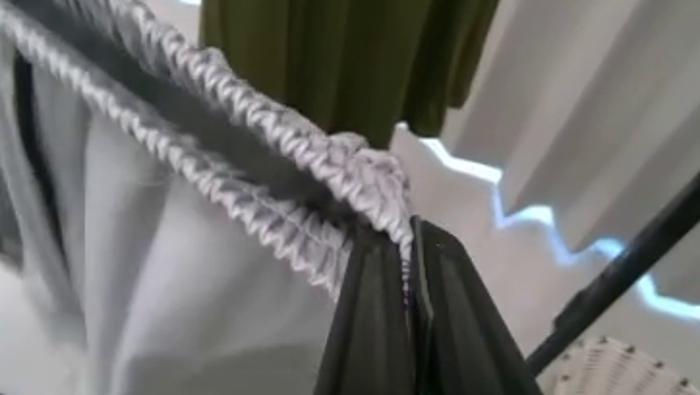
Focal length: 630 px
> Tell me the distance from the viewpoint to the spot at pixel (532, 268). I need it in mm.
1354 mm
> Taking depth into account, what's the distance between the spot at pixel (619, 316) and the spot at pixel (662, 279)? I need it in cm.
13 cm
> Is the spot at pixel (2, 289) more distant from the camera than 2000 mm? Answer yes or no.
No
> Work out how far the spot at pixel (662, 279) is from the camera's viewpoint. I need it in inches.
53 in
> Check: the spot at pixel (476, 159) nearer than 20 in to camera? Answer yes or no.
No
